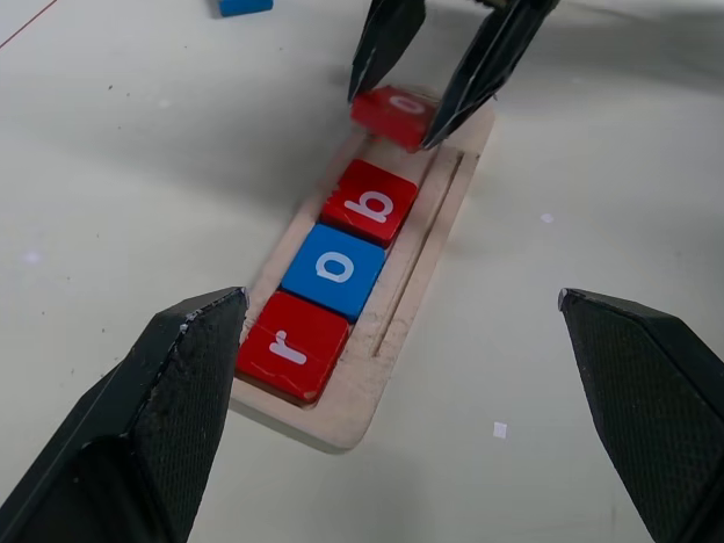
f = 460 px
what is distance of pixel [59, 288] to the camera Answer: Its depth is about 16.6 centimetres.
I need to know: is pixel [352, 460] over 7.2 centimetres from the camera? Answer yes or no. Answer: Yes
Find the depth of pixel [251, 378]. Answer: Estimated at 15.4 centimetres.
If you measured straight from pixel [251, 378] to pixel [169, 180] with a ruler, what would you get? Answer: It comes to 9.4 centimetres.
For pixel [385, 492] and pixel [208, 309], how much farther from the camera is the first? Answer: Estimated 6.1 centimetres.
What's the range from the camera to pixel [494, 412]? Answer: Looks like 15.6 centimetres.
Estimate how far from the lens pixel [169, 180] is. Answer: I'd estimate 19.1 centimetres.
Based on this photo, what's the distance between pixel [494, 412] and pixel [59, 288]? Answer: 16.2 centimetres
